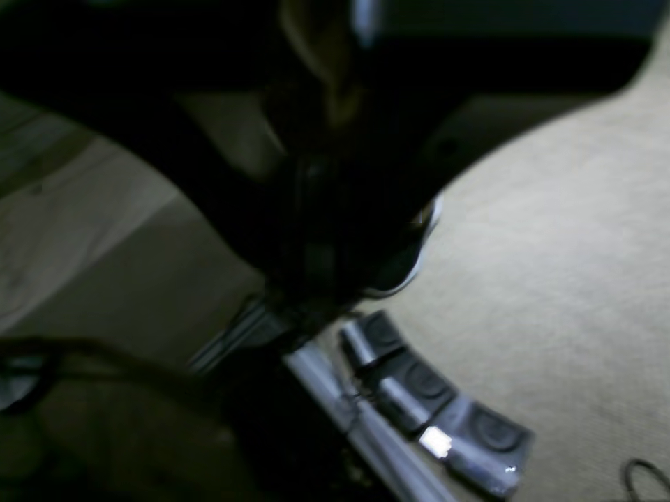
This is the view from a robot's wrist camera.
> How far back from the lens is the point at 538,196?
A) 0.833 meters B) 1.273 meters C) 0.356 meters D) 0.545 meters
A
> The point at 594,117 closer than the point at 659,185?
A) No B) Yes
A
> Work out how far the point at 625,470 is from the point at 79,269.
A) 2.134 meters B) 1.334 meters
B
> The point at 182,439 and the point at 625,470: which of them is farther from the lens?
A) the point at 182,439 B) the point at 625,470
A
